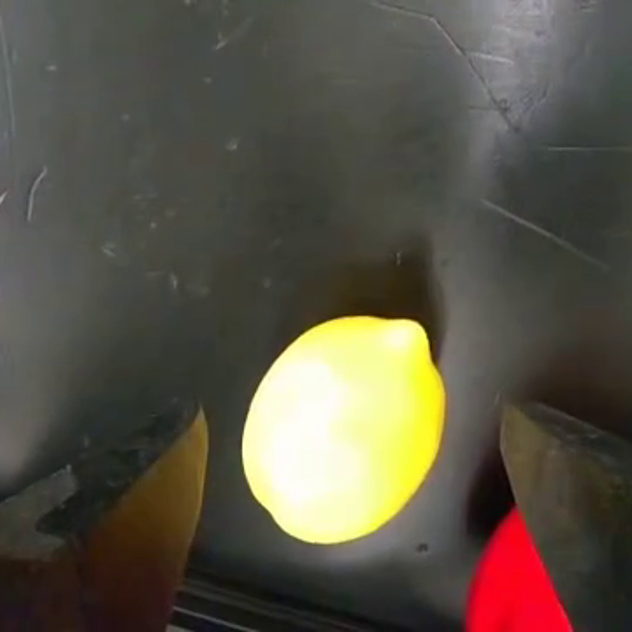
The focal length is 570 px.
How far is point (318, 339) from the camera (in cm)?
14.9
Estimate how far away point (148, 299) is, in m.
0.177
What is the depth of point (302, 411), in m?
0.143
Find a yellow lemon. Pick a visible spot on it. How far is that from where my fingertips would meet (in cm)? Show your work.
Where the fingertips would meet: pixel (358, 421), depth ≈ 11.0 cm
Yellow lemon: pixel (343, 427), depth ≈ 14.0 cm
Ahead = object depth - fingertip depth = 14.0 - 11.0 = 3.0 cm
Right of the fingertips ≈ -0.1 cm
Down from the fingertips ≈ 0.7 cm
Straight-line distance = √(ahead² + right² + down²) = √(3.0² + (-0.1)² + 0.7²) = 3.1 cm
